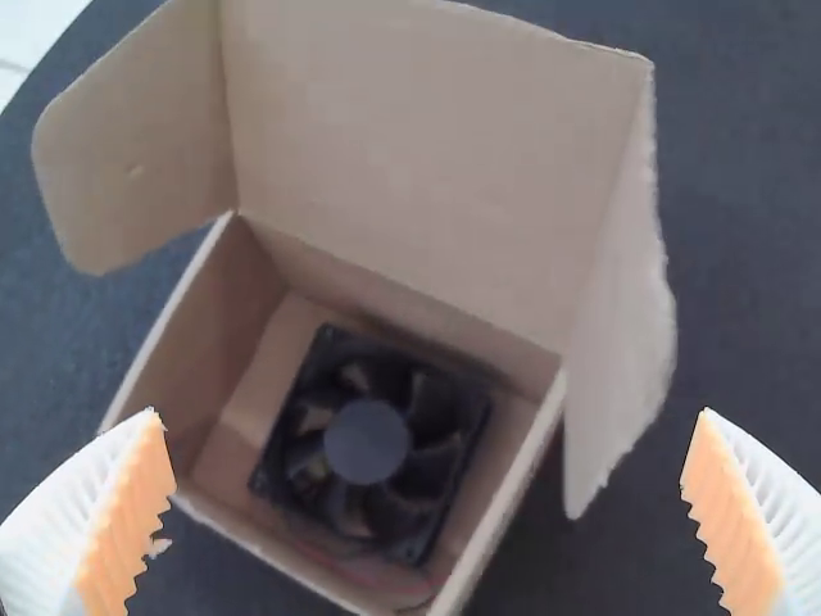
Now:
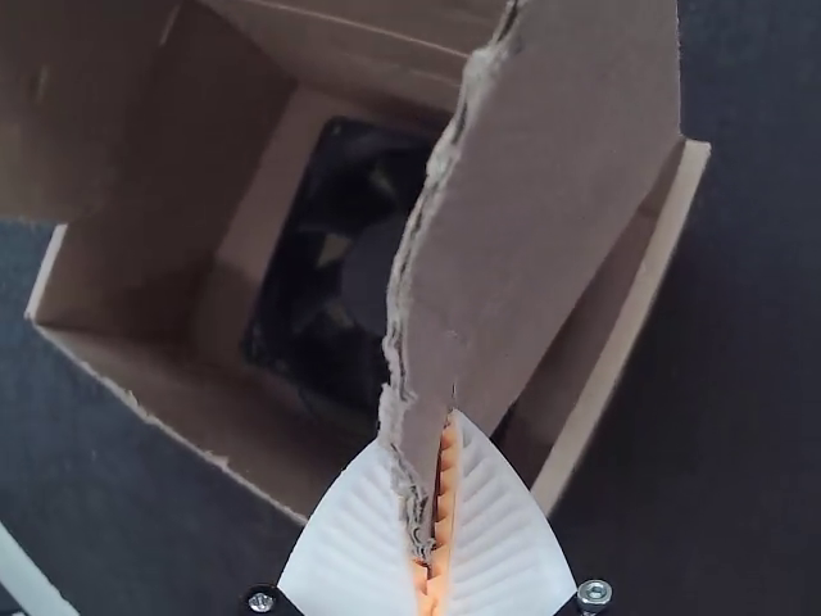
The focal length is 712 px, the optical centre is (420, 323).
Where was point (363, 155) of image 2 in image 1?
[344, 355]
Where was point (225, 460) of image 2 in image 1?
[258, 548]
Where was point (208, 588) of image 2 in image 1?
out of view
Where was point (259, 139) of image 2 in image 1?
[258, 332]
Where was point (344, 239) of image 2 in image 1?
[328, 412]
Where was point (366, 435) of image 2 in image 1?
[335, 551]
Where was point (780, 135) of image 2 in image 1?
hidden
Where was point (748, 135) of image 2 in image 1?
hidden
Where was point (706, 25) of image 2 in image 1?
hidden
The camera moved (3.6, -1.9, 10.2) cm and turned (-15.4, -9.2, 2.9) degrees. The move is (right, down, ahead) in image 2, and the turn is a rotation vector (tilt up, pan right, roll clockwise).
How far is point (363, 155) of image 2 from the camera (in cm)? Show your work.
Match in image 1: (344, 355)
Lens distortion: small
Corrected for the turn = (344, 355) rotated by (15.4, 9.2, -2.9) degrees = (456, 162)
Parallax in x = 456 - 363 = 93 px
Pixels from centre = 456 - 420 = 36 px
Depth = (focal length × move right - pixels from centre × move ahead) / parallax = (712 × 3.6 - 36 × 10.2) / 93 = (2563.2 - 367.2) / 93 = 2196 / 93 = 23.6 cm
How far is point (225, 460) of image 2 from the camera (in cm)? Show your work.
Match in image 1: (258, 548)
Lens distortion: too large to triangulate
Depth ≈ 18.4 cm
